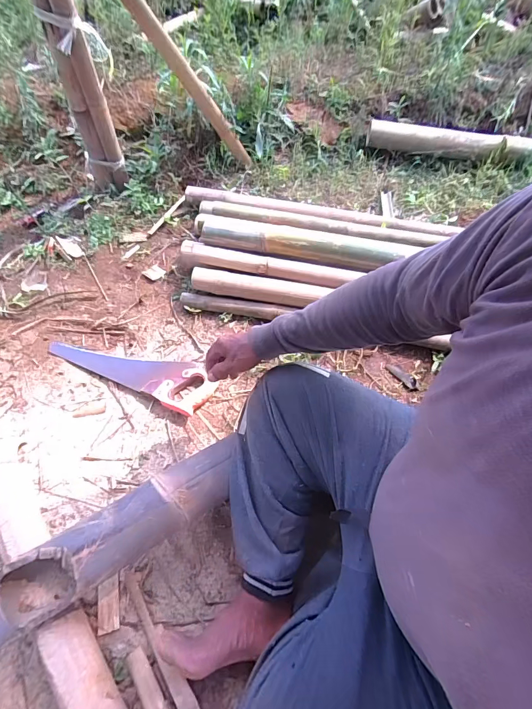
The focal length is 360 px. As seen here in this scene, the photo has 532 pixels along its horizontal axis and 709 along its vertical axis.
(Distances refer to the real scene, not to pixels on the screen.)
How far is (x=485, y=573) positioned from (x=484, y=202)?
1.444 meters

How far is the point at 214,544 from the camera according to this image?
0.683 metres

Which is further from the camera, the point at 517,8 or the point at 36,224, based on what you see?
the point at 517,8

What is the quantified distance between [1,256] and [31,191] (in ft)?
0.962

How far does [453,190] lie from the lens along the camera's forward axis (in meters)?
1.341

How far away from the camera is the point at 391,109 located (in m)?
1.473

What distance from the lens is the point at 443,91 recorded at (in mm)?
1480

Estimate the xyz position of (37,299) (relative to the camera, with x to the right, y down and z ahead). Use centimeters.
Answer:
(-67.1, -16.1, 105.7)

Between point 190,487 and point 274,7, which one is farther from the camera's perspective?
point 274,7

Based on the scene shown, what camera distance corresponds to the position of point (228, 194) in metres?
1.227

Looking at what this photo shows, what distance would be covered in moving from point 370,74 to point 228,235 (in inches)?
44.02

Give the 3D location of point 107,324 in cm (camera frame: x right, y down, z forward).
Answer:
(-43.5, -8.1, 98.7)

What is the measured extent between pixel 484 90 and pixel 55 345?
6.266 ft

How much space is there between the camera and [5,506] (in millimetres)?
730

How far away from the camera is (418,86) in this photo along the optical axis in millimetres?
1505

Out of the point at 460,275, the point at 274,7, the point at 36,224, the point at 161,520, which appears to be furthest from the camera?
the point at 274,7

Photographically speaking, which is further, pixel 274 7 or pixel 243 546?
pixel 274 7

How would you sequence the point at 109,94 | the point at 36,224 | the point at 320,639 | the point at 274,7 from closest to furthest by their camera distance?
the point at 320,639 < the point at 36,224 < the point at 109,94 < the point at 274,7

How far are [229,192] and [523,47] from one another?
1484 mm

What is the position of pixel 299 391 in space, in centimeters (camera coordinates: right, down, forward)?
(5.2, 5.7, 55.8)

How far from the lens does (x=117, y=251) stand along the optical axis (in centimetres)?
116.9

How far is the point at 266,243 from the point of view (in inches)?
38.74

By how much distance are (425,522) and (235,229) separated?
2.981 feet
